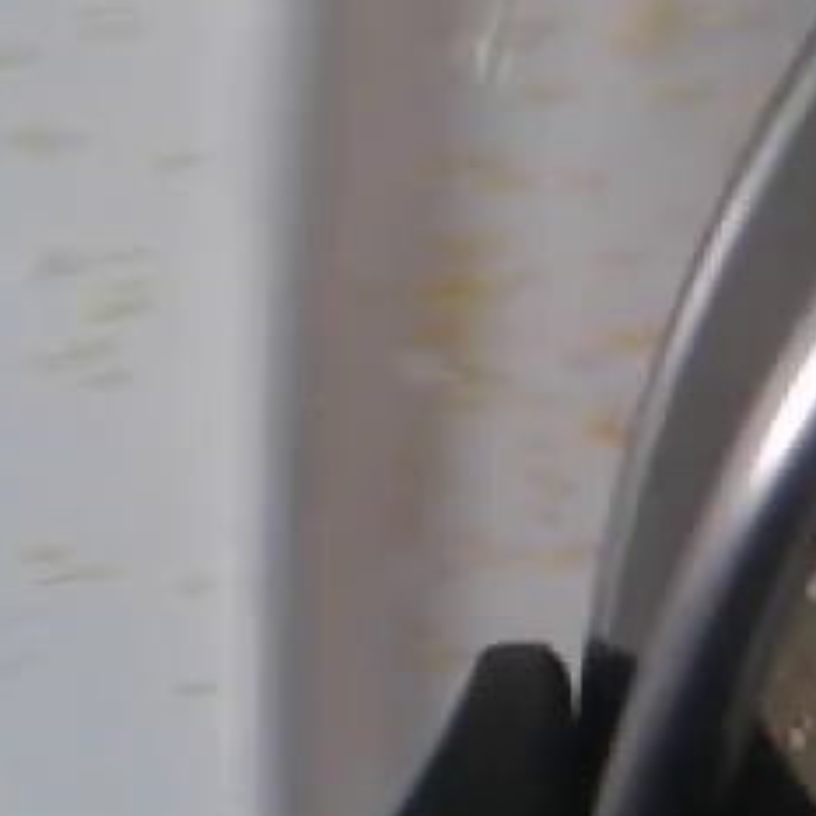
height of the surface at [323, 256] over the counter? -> around 0 mm
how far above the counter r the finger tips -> around 55 mm
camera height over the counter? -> around 154 mm
